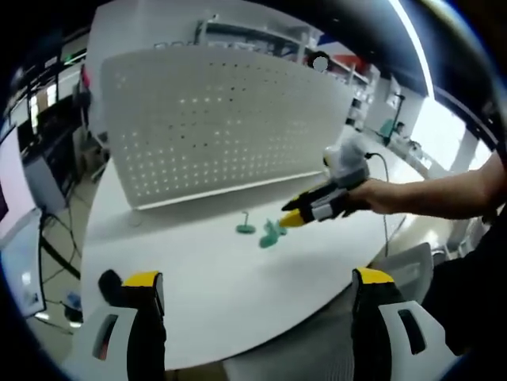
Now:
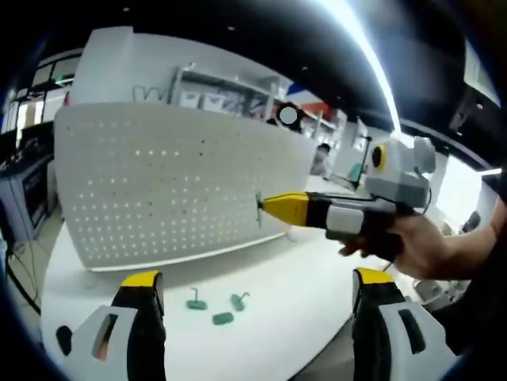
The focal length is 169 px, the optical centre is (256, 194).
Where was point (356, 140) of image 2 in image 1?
[389, 96]
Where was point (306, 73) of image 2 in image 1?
[337, 25]
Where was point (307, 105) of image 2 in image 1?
[340, 57]
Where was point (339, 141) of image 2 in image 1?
[372, 96]
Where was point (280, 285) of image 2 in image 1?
hidden
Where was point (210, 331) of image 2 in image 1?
[256, 254]
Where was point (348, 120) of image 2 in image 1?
[381, 76]
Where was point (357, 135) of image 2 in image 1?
[391, 92]
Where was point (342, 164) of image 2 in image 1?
[374, 119]
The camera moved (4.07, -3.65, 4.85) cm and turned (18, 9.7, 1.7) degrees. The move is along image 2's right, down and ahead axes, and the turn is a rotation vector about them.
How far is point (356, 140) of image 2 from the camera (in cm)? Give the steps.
Match in image 1: (389, 96)
Lens distortion: too large to triangulate
Estimated depth: about 186.6 cm
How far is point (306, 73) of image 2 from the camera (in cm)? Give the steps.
Match in image 1: (337, 25)
Lens distortion: too large to triangulate
Estimated depth: about 282.2 cm
